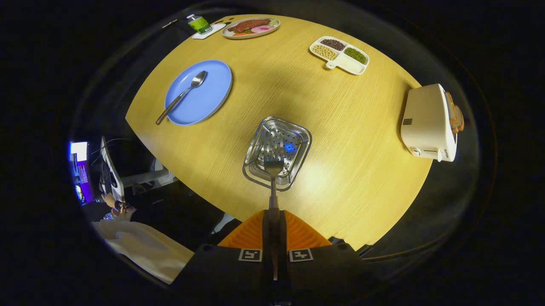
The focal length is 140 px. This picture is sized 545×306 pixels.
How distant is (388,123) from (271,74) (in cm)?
31.2

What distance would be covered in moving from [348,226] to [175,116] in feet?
1.776

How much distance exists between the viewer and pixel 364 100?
25.1 cm

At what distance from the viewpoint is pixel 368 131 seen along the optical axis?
0.832 ft

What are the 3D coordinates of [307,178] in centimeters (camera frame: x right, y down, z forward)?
(6.2, 4.5, 26.7)

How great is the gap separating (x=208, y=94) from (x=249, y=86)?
0.334ft

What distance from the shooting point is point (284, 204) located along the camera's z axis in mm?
277

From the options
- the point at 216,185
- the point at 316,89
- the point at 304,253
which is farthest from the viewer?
the point at 216,185

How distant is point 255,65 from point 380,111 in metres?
0.331

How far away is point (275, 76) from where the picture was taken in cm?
26.1

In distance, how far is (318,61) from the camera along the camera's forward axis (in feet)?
0.828

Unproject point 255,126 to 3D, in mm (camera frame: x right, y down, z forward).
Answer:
(-41, -75, 269)

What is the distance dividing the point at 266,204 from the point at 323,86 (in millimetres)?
322

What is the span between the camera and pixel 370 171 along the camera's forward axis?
25.7 centimetres

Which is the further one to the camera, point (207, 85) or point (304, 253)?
point (207, 85)

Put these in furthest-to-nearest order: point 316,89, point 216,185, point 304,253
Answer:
point 216,185
point 316,89
point 304,253

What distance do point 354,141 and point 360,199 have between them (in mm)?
152

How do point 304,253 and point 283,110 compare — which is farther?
point 283,110

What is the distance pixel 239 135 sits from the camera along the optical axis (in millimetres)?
273

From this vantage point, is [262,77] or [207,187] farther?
[207,187]

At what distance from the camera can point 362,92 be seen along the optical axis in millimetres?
250

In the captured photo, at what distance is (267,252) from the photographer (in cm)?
6.6

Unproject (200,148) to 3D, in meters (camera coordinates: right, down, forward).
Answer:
(-0.171, -0.026, 0.283)
